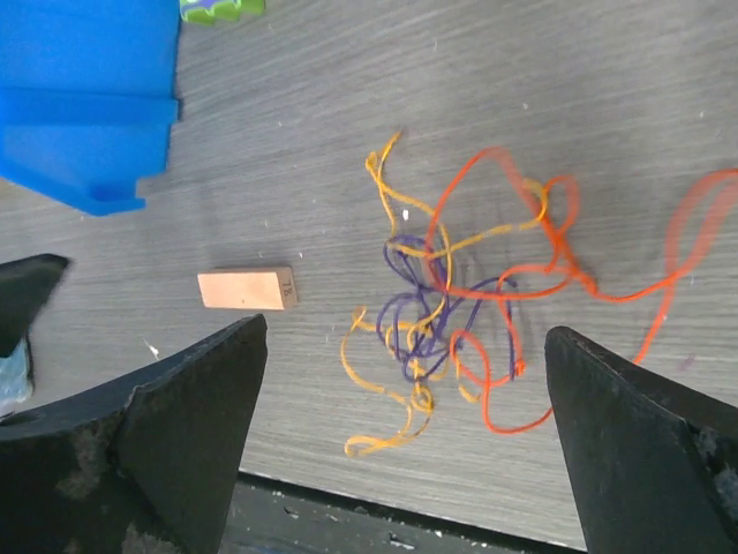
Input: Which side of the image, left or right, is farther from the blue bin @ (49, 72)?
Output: Right
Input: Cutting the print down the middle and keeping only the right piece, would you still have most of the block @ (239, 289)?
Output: No
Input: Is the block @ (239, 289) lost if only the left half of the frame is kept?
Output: No
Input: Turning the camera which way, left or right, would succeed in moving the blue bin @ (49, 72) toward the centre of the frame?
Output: Left
